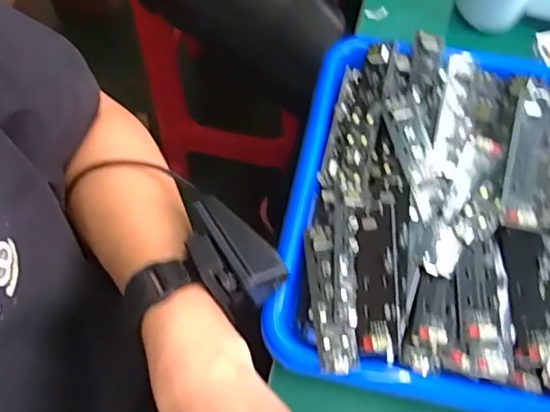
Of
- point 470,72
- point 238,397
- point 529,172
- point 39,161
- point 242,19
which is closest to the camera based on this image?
point 238,397

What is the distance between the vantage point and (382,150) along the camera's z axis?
36.8 cm

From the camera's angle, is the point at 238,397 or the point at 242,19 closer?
the point at 238,397

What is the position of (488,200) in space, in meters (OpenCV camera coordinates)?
(0.134, -0.004, 0.326)

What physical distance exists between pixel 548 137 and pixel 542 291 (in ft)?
0.313

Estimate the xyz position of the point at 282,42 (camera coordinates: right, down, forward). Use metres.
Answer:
(0.011, -0.190, 0.624)

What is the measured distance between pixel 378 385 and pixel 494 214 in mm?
126

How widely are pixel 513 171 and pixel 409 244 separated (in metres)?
0.080

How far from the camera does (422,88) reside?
0.374 m

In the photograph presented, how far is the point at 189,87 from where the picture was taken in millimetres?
1009

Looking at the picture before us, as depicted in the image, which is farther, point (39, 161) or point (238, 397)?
point (39, 161)

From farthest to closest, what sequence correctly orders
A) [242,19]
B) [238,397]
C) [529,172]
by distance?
[242,19] → [529,172] → [238,397]

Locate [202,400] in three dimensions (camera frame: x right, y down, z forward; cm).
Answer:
(-3.5, 9.5, 25.7)

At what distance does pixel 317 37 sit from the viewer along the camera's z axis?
24.08 inches

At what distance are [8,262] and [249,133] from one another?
808 mm

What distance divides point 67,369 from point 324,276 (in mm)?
167

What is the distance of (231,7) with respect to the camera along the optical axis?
0.626m

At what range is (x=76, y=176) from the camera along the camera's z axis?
1.139 ft

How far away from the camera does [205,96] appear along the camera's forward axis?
1020mm

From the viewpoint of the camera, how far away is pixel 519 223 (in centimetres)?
30.9

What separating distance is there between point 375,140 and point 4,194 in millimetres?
235

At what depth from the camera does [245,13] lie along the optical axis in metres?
0.623
